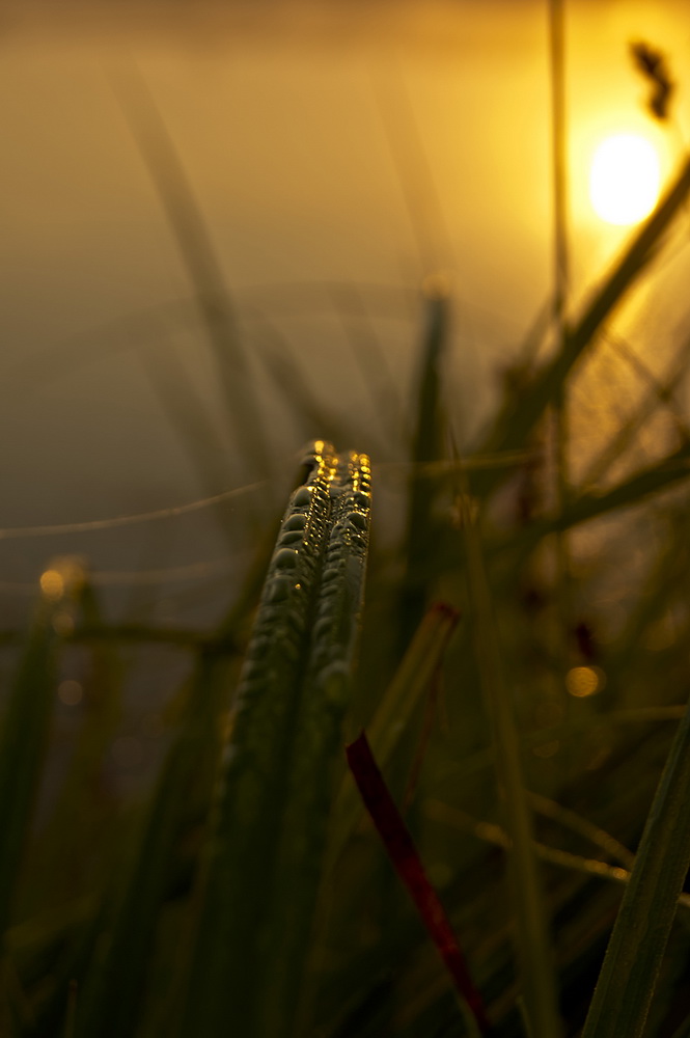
I'm about to grab the blurred grass blade located at [194, 261]. How wide is it in centimeters? Number only.
=> 1.0
Give the depth of the backlit grass blade located at [418, 460] relative to the camera. (Unit: centimeters) Number only.
=> 19.8
